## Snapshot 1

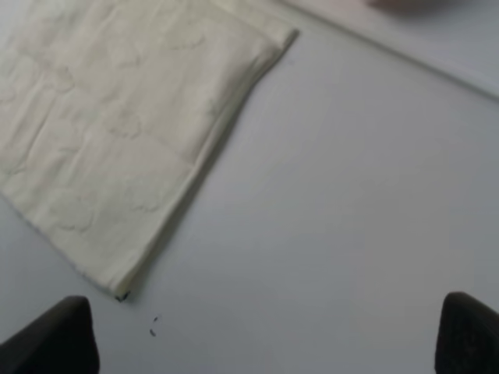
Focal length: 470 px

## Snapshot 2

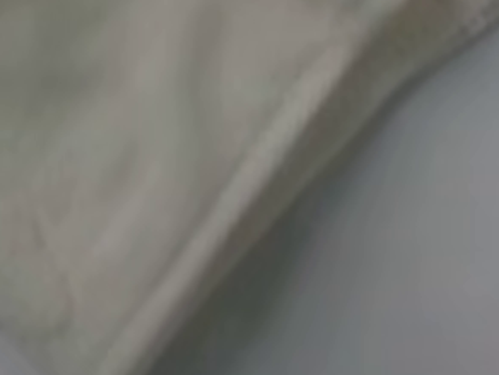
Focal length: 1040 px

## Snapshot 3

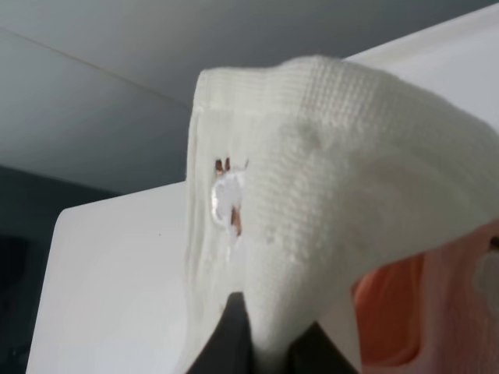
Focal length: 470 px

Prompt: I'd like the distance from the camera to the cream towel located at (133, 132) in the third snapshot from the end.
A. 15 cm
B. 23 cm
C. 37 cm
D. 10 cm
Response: C.

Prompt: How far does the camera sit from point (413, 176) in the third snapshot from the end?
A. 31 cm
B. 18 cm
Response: A.

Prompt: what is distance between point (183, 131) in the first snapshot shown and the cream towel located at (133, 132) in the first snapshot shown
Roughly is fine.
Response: 4 cm.

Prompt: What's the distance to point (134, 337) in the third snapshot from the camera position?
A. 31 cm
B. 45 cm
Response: B.

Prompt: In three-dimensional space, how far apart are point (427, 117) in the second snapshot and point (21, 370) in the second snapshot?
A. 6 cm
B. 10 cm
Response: B.

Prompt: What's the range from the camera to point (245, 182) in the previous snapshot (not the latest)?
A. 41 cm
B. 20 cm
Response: B.

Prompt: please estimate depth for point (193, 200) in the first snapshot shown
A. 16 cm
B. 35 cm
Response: B.

